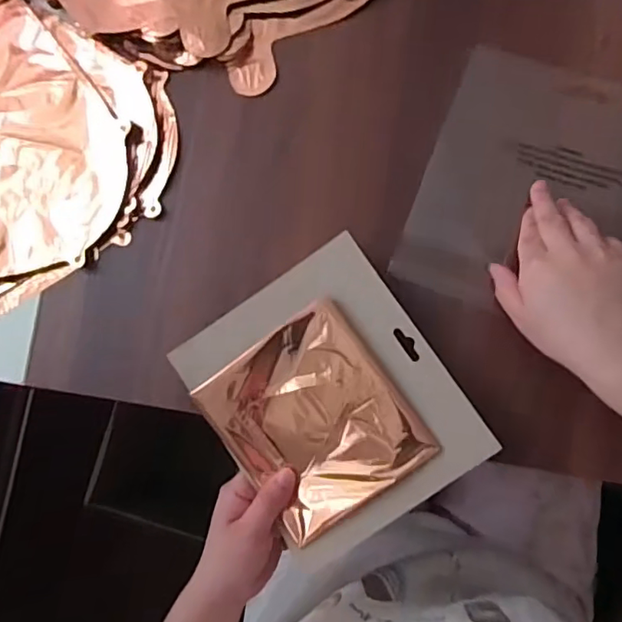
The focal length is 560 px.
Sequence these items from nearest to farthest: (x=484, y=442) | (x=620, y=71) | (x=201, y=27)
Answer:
(x=484, y=442) → (x=620, y=71) → (x=201, y=27)

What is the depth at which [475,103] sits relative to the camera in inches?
17.41

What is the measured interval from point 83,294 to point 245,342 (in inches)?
6.07

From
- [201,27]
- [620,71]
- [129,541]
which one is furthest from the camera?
[129,541]

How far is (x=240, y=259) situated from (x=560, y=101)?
276 mm

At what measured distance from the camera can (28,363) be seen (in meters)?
0.466

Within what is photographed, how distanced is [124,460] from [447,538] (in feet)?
2.013

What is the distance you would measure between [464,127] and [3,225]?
0.381 meters

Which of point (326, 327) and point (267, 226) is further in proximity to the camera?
point (267, 226)

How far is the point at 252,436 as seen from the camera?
40.4 centimetres

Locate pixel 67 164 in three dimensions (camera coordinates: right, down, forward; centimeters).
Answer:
(-19.9, -12.0, 47.9)

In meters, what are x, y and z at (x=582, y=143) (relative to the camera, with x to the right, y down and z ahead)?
(0.206, -0.126, 0.421)

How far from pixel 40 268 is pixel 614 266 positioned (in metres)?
0.433

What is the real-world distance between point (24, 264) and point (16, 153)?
0.303 ft

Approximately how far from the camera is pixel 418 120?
44.5 centimetres

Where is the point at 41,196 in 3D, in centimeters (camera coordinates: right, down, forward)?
(-22.0, -9.2, 47.6)

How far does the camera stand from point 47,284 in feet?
1.557

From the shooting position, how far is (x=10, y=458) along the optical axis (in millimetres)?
1270

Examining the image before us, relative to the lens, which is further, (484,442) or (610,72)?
(610,72)

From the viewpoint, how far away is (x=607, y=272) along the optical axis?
342 mm

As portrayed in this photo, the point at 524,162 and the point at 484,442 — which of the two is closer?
the point at 484,442

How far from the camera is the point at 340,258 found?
412 millimetres

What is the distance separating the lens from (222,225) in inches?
17.84
